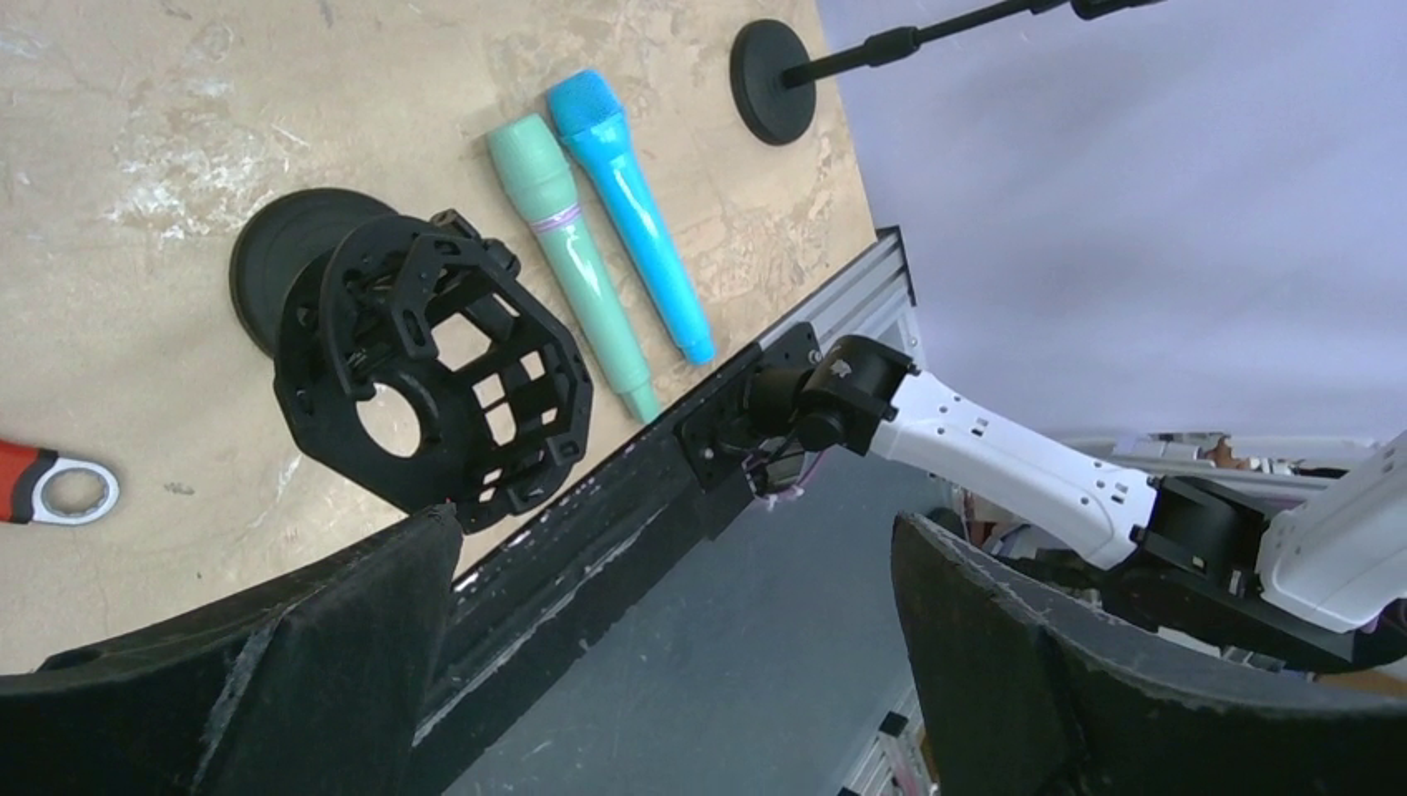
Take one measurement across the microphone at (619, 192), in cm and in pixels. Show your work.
True size ≈ 22.4 cm
Endpoints: (573, 77), (685, 357)
Apparent size = √((685 − 573)² + (357 − 77)²) = 302 px
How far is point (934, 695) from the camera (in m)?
0.118
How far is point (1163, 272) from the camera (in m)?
0.680
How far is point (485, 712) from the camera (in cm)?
48.4
